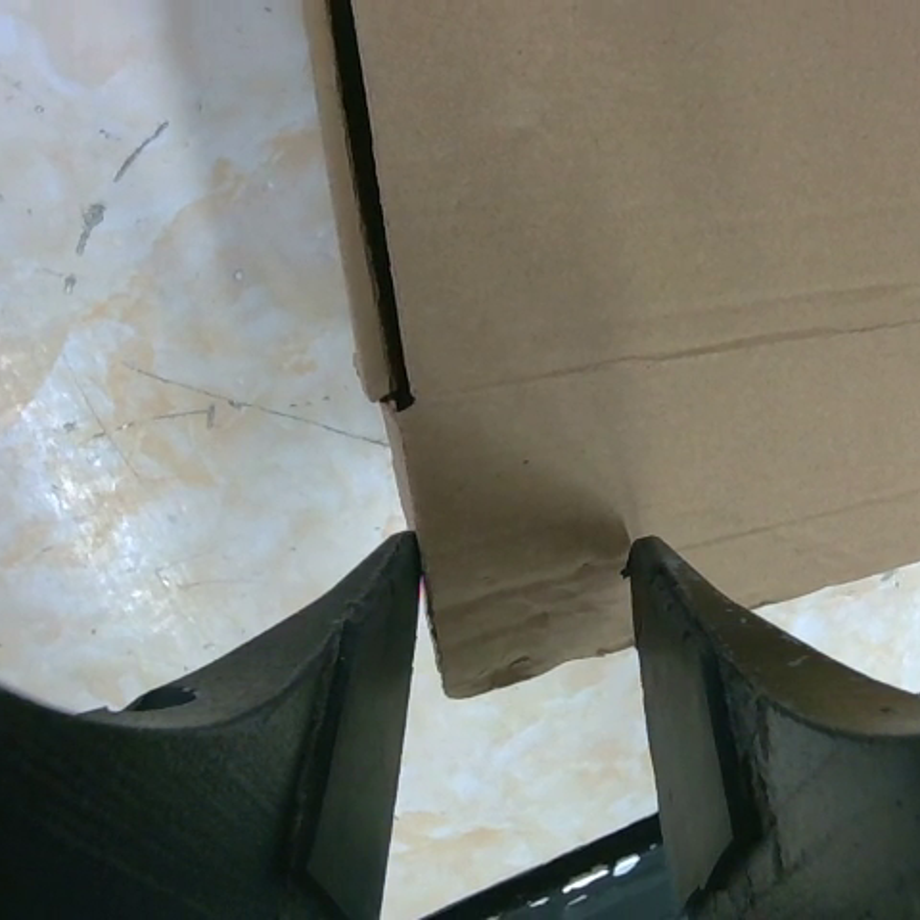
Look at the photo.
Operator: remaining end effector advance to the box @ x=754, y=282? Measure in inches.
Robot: 1.5in
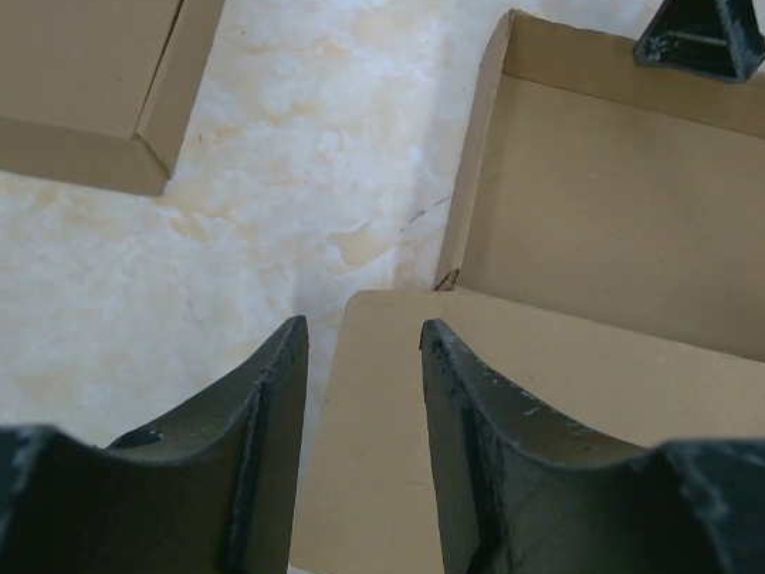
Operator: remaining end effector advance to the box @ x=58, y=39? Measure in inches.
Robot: 9.2in
